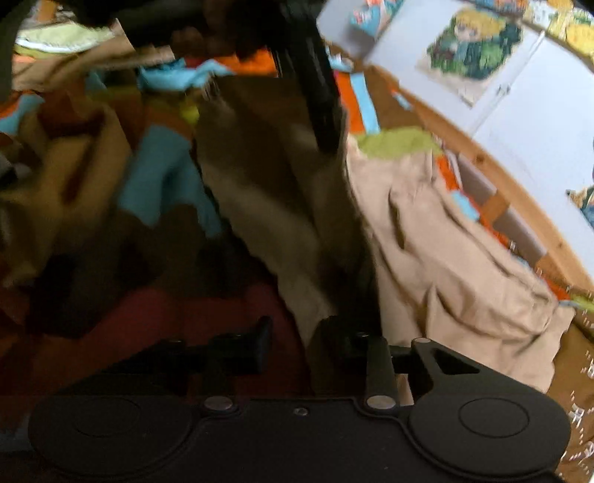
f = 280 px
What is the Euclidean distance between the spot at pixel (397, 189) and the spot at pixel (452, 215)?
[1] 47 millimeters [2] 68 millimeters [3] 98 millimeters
3
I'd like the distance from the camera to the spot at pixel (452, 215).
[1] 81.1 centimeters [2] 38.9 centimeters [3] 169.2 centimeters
2
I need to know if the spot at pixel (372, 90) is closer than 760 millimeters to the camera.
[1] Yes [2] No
1
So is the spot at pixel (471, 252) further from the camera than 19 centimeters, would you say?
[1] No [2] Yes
2
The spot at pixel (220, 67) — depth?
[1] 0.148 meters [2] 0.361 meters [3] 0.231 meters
2
